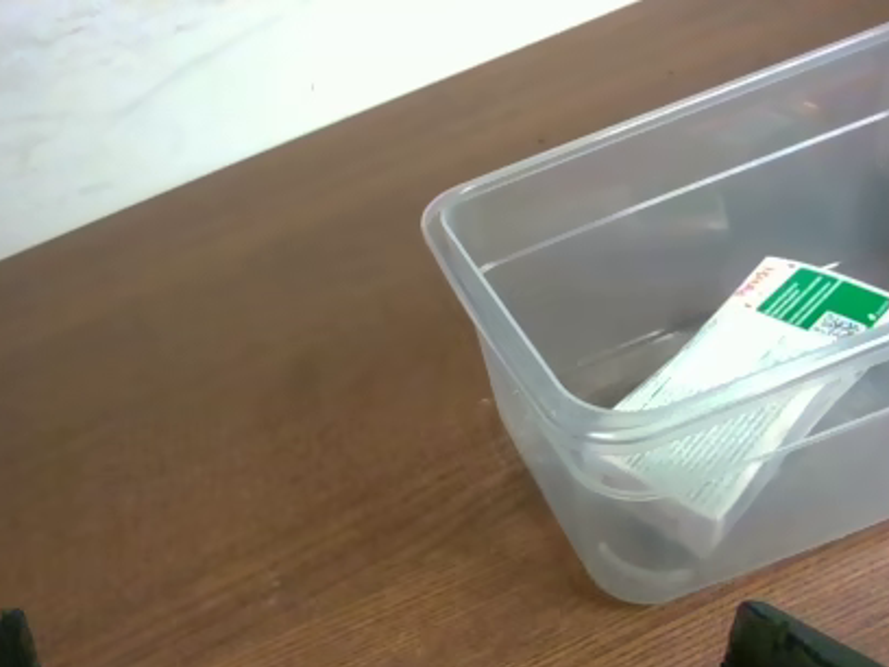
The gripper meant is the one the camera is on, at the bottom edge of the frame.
The fingertips will meet the container at pixel (x=818, y=164) after a gripper-frame move of 17 cm to the right, 3 cm up and 22 cm forward.
Distance from the claw tips to the green label at pixel (x=829, y=306) is estimated at 24 cm.
